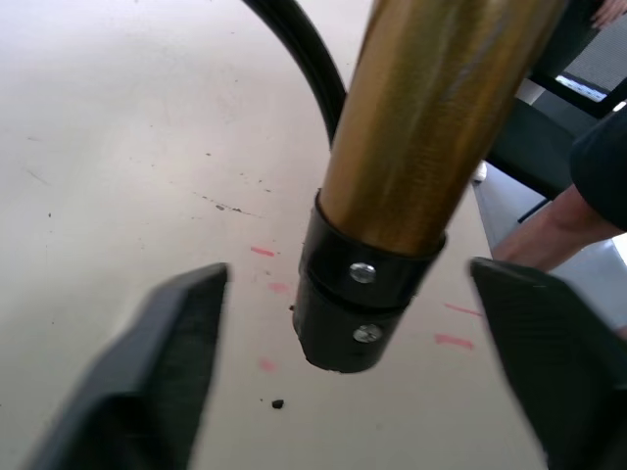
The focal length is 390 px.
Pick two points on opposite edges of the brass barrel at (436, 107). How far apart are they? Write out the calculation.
True span ≈ 3.1 cm
Edges: (358, 66), (493, 138)
Apparent span = √((493 - 358)² + (138 - 66)²) = 153 px
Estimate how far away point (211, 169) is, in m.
0.196
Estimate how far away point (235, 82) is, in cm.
25.5
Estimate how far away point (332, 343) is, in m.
0.098
